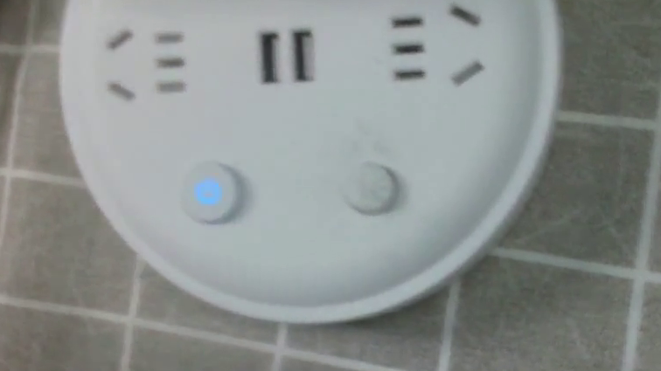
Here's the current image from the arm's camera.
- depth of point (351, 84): 20.9 cm
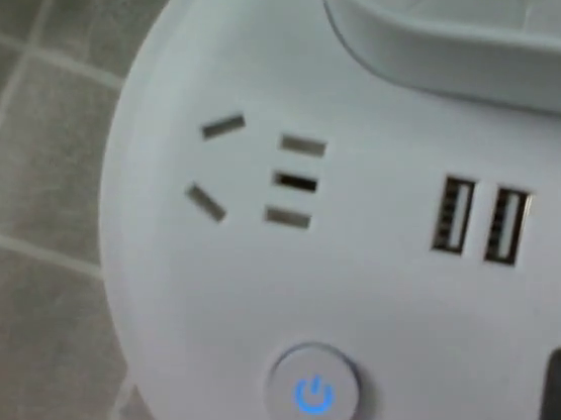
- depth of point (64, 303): 19.9 cm
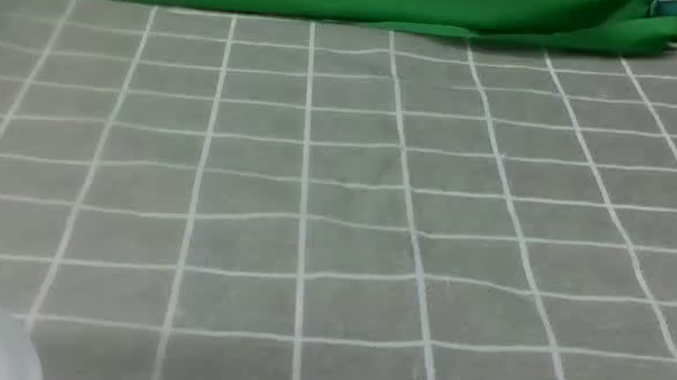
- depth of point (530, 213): 46.1 cm
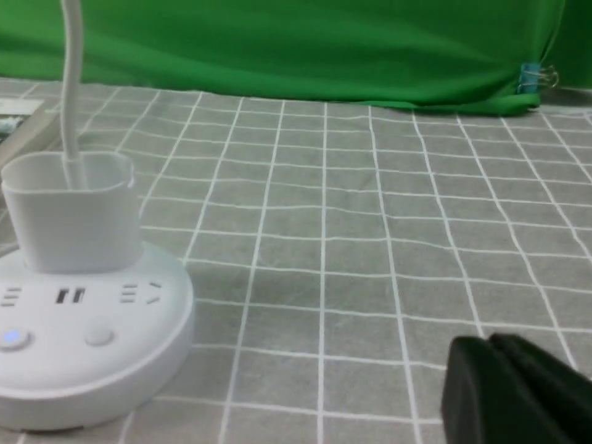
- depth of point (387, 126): 57.9 cm
